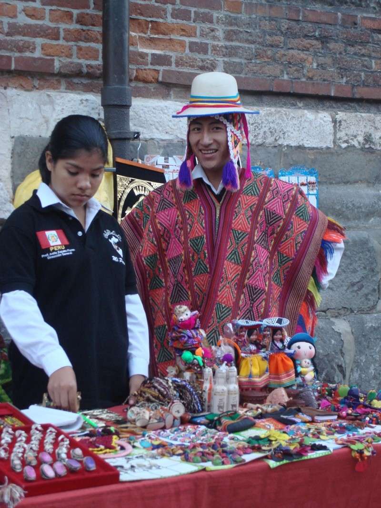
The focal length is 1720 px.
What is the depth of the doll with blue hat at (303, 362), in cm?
623.4
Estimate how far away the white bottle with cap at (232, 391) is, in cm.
578.9
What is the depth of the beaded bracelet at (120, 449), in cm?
478.9
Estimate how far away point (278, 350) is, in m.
6.098
